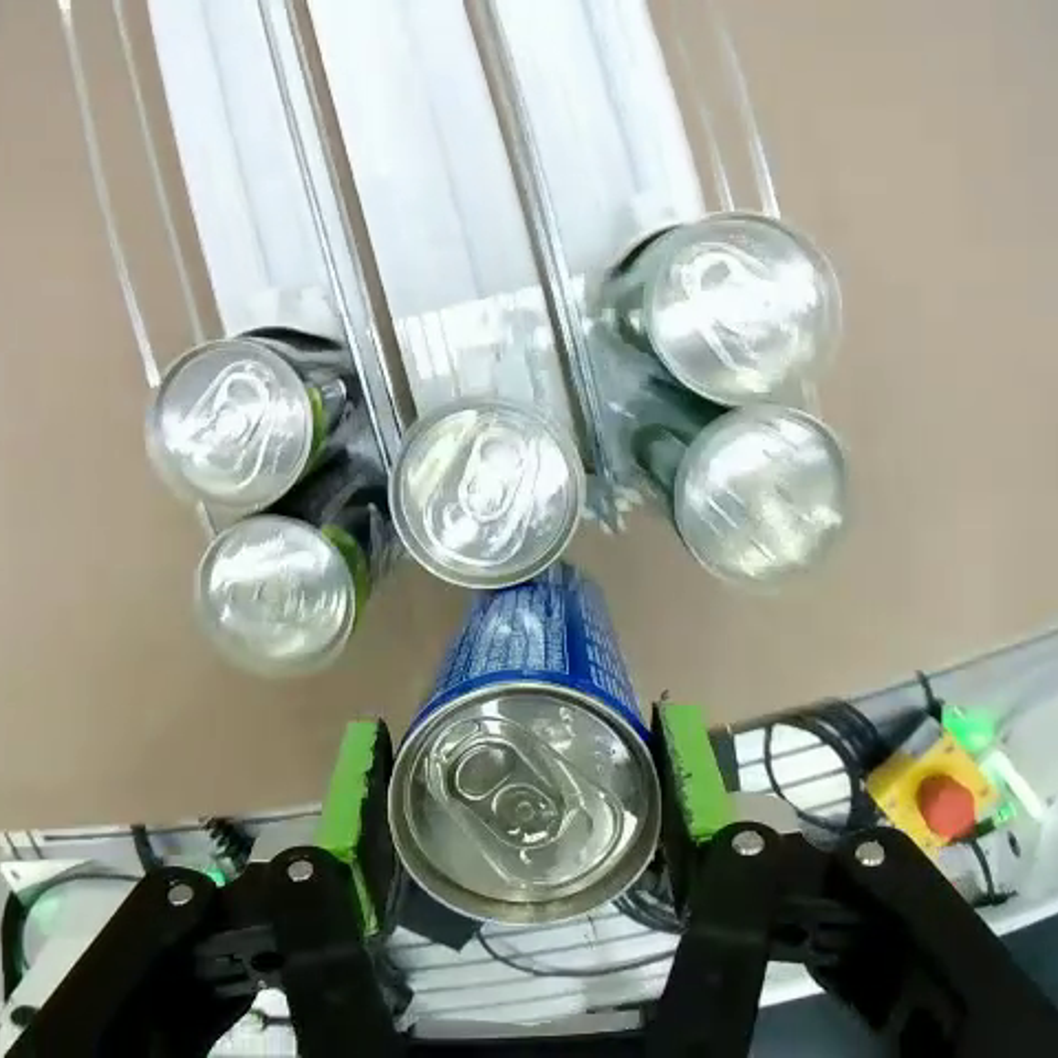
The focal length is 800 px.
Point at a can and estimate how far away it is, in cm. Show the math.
Pixel: (523, 783)
Edges: (389, 798), (641, 716)
Apparent size = √((641 − 389)² + (798 − 716)²) = 265 px
Real size ≈ 4.5 cm
Depth = focal length × real size / apparent size = 800 × 4.5 / 265 = 13.6 cm
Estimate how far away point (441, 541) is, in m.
0.21
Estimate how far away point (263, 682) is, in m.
0.39
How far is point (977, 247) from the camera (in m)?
0.31
